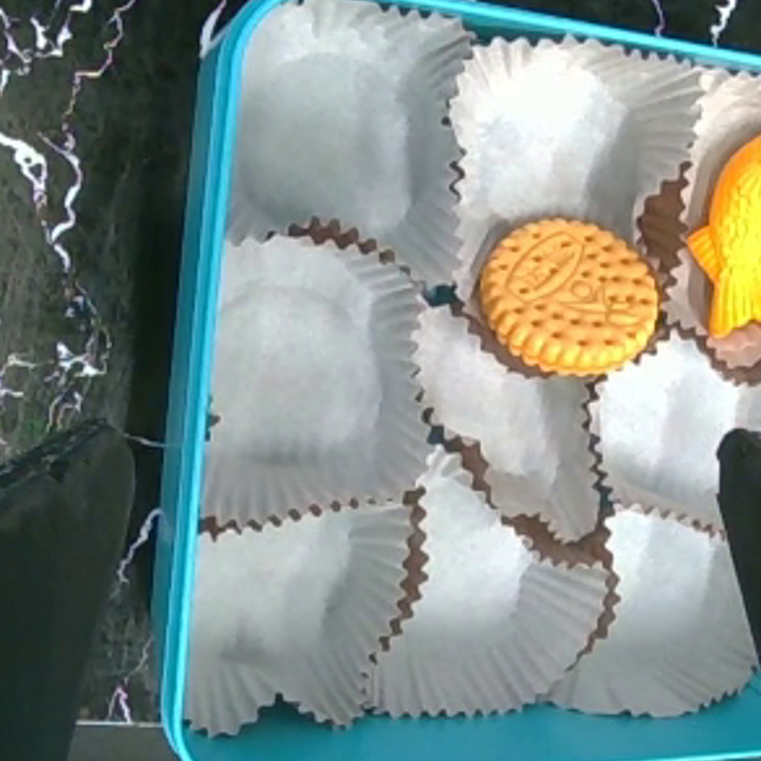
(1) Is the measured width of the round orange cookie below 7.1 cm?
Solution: yes
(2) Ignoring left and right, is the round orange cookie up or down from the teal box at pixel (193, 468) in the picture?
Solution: up
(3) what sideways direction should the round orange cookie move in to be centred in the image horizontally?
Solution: left
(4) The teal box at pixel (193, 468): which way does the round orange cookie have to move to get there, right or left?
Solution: left
